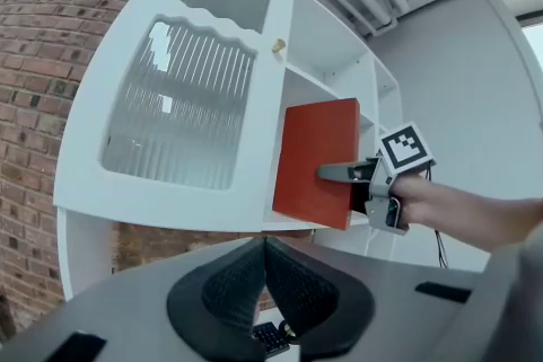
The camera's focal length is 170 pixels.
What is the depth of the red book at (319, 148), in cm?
35.6
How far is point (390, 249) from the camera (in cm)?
60.9
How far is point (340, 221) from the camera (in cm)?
28.8
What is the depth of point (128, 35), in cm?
17.2
